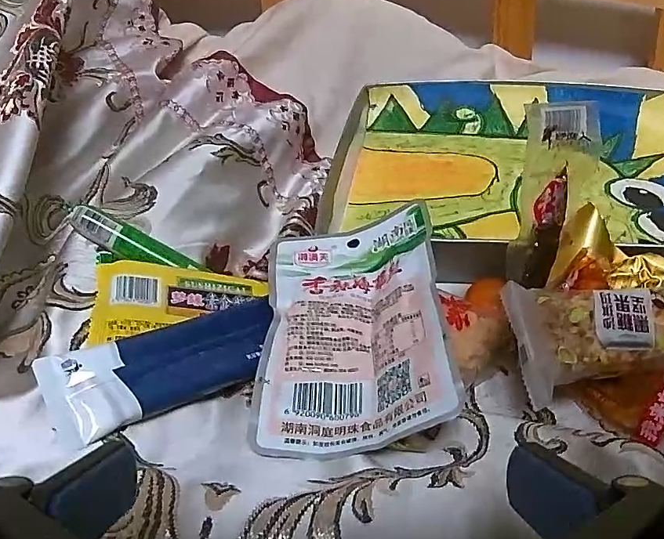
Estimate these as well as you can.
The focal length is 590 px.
I'm checking: the surface at (x=132, y=222) further than 500 millimeters from the camera? Nope.
What depth would a depth sensor at the camera report for the surface at (x=52, y=43)? In millimetres, please. Roughly is fine. 387
What distance separates the surface at (x=168, y=353) from the camera? In millimetres, please. Roughly is fine. 266
What's the z-distance of the surface at (x=498, y=140) from the camera? In millimetres, please. Roughly is fine. 496
